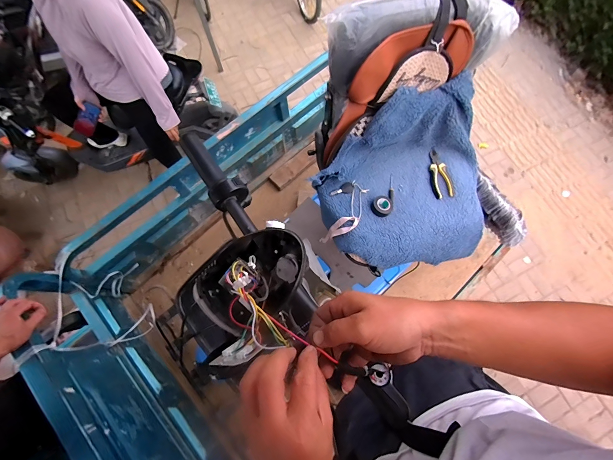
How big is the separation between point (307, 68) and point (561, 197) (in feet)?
6.93

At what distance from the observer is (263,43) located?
2.40 meters

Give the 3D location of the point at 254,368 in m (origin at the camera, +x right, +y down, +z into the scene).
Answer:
(-0.048, 0.128, 0.252)

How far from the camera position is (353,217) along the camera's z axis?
0.75 metres

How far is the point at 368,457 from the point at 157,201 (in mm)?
2008

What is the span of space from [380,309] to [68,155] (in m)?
2.33

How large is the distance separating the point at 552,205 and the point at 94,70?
112.77 inches

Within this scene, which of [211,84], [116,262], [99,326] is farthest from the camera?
[211,84]

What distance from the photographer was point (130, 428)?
741 millimetres

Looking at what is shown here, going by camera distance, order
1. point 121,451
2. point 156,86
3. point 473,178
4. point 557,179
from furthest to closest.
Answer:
point 557,179, point 156,86, point 473,178, point 121,451

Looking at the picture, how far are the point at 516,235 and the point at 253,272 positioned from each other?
1091mm

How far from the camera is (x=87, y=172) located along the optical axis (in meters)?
1.98

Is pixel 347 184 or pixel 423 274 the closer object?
pixel 347 184

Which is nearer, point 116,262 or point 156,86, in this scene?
point 116,262

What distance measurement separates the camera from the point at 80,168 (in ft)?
6.36

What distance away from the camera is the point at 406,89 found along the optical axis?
0.63 metres

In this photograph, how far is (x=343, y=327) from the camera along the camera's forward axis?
259 millimetres

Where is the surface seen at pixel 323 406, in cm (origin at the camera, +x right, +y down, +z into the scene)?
(1.6, 16.3, 25.3)

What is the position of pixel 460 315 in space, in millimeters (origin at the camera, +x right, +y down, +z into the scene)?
(144, 80, 255)

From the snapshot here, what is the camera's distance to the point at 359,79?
602 millimetres

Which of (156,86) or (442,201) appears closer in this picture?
(442,201)

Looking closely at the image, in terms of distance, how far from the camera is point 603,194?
1.98 m

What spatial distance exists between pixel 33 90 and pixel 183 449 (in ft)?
7.90
